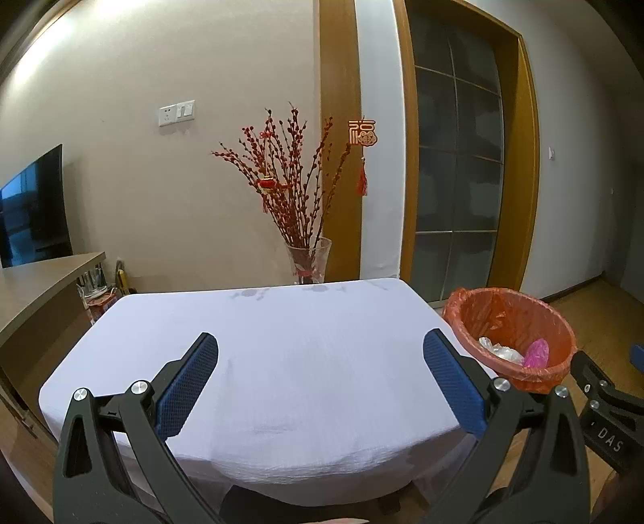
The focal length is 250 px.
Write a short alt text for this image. Grippers over a white-covered table indoors
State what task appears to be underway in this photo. No clear task is visible yet; the grippers are open and empty over a cloth-covered table.
Please report the distance between the lens and the basket seen at (508, 332). Use mm. The basket seen at (508, 332) sits about 443 millimetres away.
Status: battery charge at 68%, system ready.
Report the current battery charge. The battery charge is at 68%.
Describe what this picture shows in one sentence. Two open dark grippers with blue pads reach over a table covered in a white cloth, with a vase of red-berried branches behind it, an orange-lined bin on the right and a screen on the left.
